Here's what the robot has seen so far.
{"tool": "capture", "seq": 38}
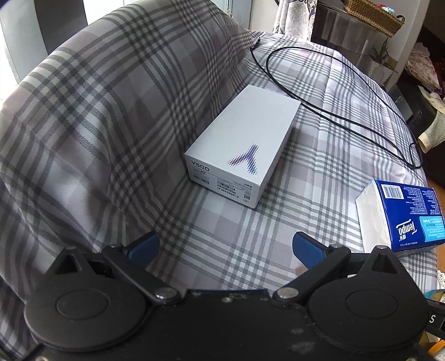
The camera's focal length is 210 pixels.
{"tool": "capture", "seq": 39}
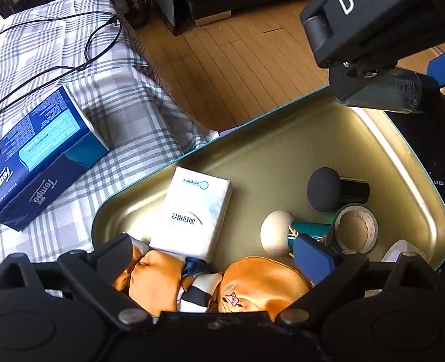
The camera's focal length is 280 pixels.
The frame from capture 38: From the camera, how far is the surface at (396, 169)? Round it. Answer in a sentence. The photo places the surface at (396, 169) at a depth of 0.29 meters.
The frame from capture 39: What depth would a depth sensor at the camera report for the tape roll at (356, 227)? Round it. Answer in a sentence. The tape roll at (356, 227) has a depth from the camera of 0.22 meters.
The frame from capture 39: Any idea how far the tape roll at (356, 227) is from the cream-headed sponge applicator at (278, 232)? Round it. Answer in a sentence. The distance from the tape roll at (356, 227) to the cream-headed sponge applicator at (278, 232) is 0.08 meters.
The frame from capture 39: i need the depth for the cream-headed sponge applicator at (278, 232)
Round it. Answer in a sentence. From where the picture was taken, the cream-headed sponge applicator at (278, 232) is about 0.21 meters away.
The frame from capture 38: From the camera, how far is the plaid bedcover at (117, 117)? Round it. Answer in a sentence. The distance between the lens and the plaid bedcover at (117, 117) is 0.13 meters.
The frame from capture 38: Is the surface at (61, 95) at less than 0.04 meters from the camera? No.
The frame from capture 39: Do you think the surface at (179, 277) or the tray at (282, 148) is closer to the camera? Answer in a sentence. Comparing how far the surface at (179, 277) and the tray at (282, 148) are from the camera, the nearer is the surface at (179, 277).
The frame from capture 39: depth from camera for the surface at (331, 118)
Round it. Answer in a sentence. The z-distance from the camera to the surface at (331, 118) is 0.27 meters.
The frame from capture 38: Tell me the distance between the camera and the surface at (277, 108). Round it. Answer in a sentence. From the lens, the surface at (277, 108) is about 0.28 meters away.
